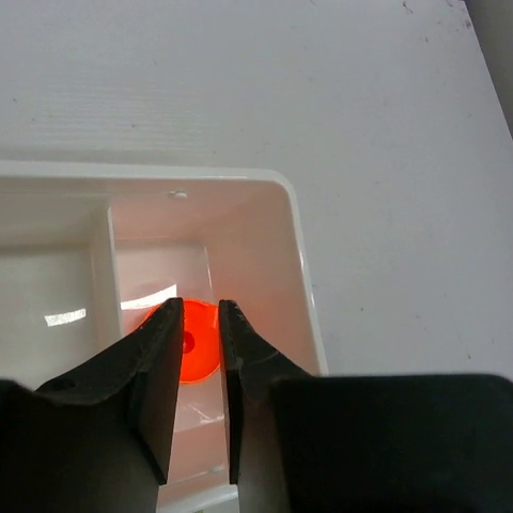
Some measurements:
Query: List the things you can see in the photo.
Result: A bright orange round object, a white container with a divider, a black two-fingered gripper and a pale surface are in view.
Query: The white tray at (298,259) on the left side of the tool?
Result: Nope
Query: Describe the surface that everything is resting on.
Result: It is a plain, pale whitish-grey surface with a few small dark marks.
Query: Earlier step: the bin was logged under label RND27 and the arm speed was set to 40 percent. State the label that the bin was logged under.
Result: RND27
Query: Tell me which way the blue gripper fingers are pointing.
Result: The gripper fingers are black, not blue, and they point toward the top of the photo.
